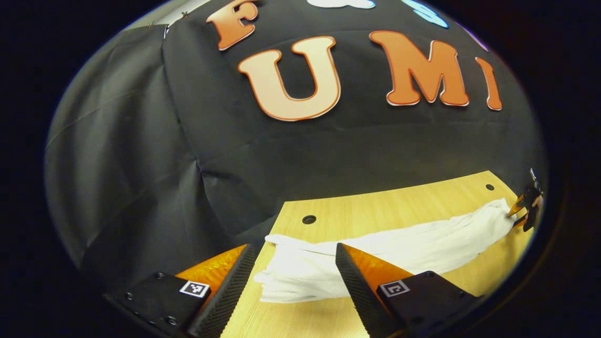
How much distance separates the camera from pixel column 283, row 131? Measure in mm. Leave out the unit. 423
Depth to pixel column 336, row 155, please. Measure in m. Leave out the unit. 0.438
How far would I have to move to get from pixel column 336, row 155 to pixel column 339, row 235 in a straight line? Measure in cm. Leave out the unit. 24.4
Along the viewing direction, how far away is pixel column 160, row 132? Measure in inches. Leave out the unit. 15.7
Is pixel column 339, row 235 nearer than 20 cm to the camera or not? nope
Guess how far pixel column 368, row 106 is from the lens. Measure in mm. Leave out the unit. 375
